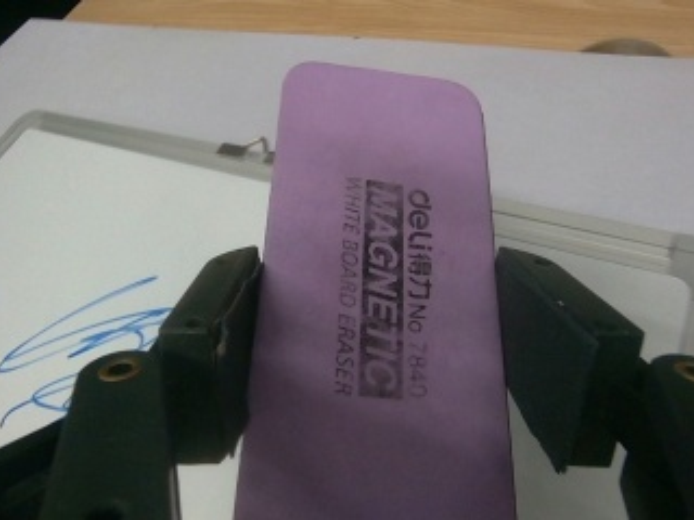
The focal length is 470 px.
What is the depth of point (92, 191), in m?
0.289
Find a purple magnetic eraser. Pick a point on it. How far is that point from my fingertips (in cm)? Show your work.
Where the fingertips would meet: pixel (366, 287), depth ≈ 11.2 cm
Purple magnetic eraser: pixel (376, 440), depth ≈ 8.0 cm
Forward = object depth − fingertip depth = 8.0 − 11.2 = -3.2 cm
Right of the fingertips ≈ -0.1 cm
Down from the fingertips ≈ 2.4 cm
Straight-line distance = √(forward² + right² + down²) = √((-3.2)² + (-0.1)² + 2.4²) = 4.0 cm
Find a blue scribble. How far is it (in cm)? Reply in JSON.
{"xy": [57, 341], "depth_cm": 23.6}
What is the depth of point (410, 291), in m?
0.089
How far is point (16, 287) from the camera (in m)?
0.267
